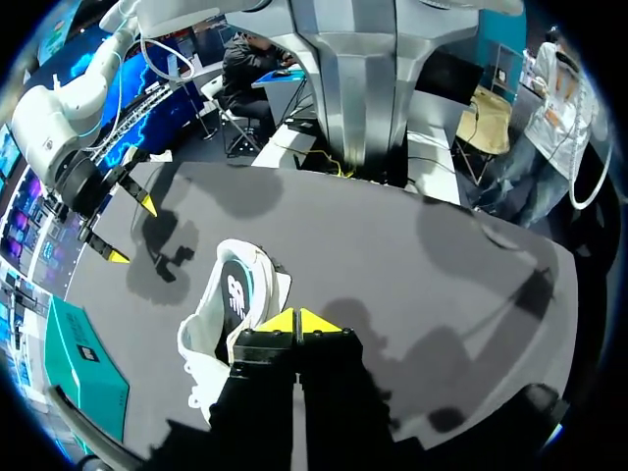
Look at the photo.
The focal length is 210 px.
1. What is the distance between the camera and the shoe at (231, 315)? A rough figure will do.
10 in, roughly.
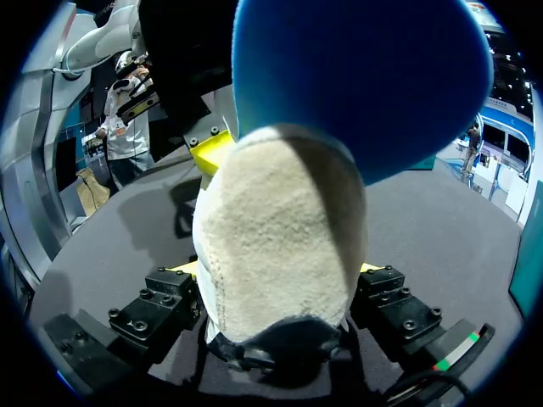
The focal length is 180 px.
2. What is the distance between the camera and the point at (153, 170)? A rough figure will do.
17 in, roughly.
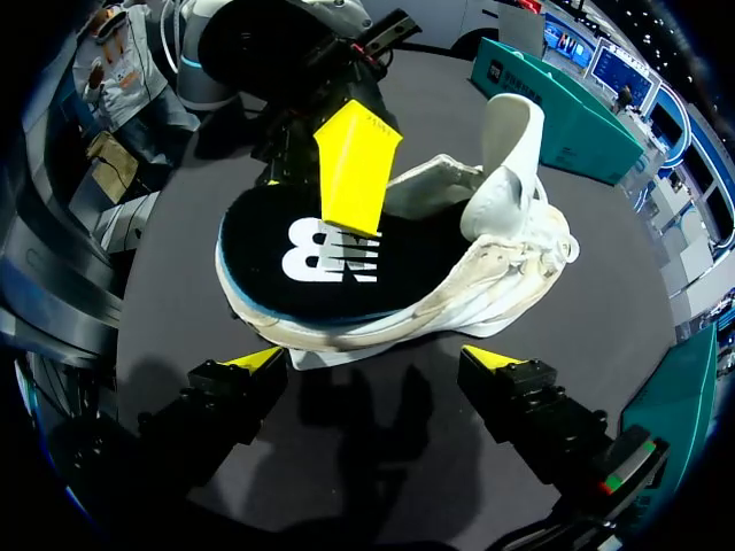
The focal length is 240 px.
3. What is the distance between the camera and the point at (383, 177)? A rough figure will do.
3 in, roughly.
